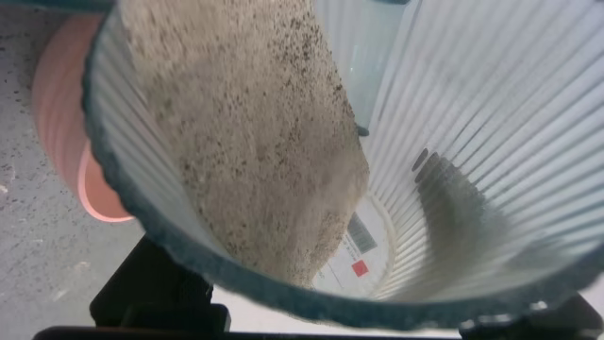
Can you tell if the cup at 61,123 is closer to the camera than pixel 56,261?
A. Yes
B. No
A
